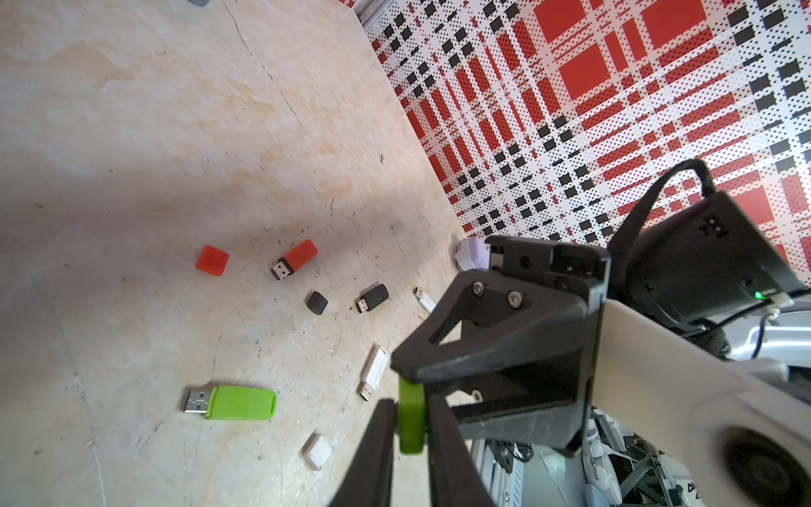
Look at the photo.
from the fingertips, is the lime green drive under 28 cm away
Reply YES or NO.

YES

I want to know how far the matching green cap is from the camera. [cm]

The camera's distance to the matching green cap comes out to 9.1 cm.

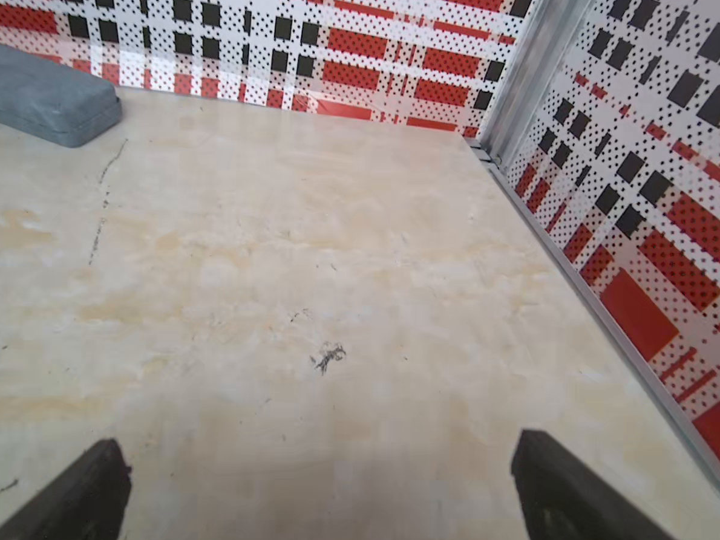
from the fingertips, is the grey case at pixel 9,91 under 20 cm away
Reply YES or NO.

NO

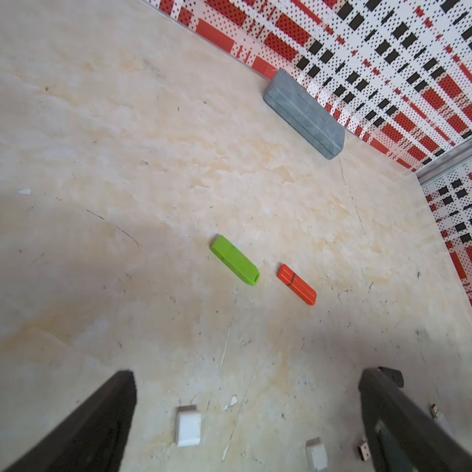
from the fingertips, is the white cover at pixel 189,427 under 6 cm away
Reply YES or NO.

NO

